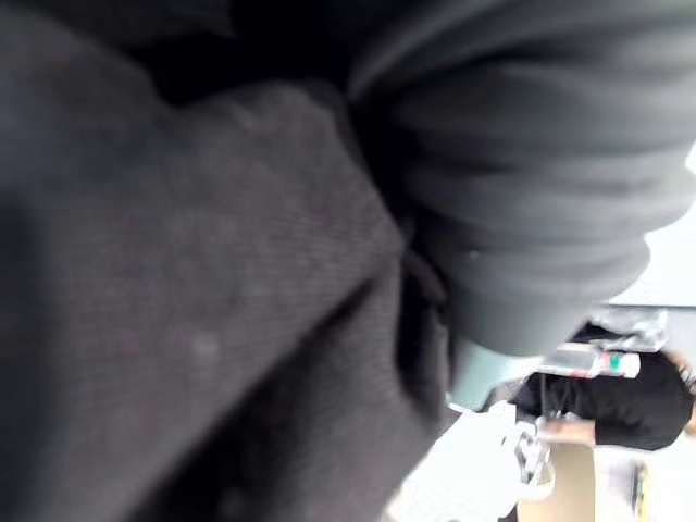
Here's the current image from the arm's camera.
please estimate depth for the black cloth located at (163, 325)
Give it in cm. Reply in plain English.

From where the picture was taken, the black cloth located at (163, 325) is about 5.2 cm away.

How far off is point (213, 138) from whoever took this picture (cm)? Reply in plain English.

The photo places point (213, 138) at a depth of 6.1 cm.

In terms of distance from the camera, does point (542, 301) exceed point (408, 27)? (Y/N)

Y.

